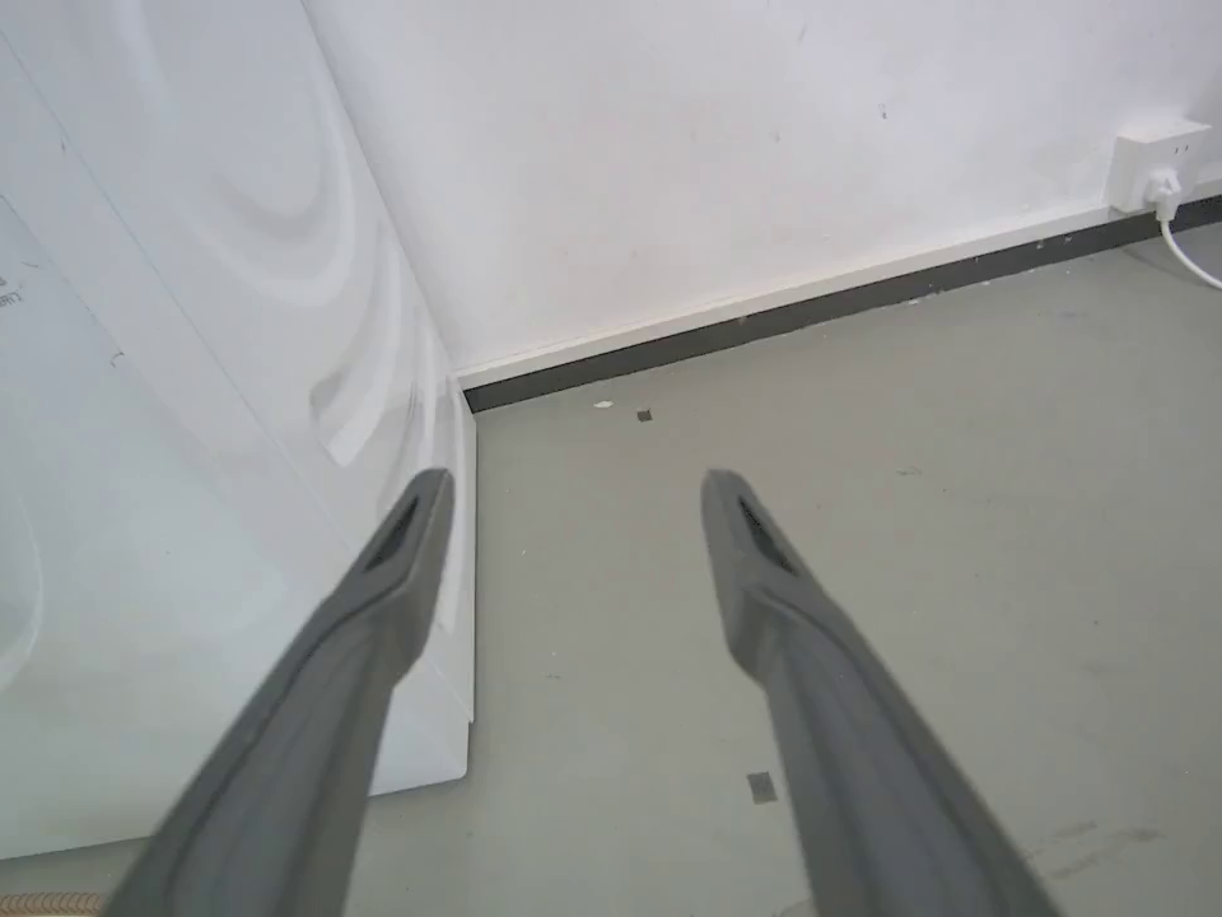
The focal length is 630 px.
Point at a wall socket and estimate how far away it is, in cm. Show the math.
Location: (1164, 144)
Edges: (1113, 157), (1195, 174)
Size in the image = sqrt((1195 - 1113)^2 + (174 - 157)^2) = 84 px
Physical size ≈ 10.0 cm
Depth = focal length * physical size / size in the image = 630 * 10.0 / 84 = 75.0 cm
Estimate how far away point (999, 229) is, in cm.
78.6
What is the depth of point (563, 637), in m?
0.58
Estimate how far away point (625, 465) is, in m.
0.73
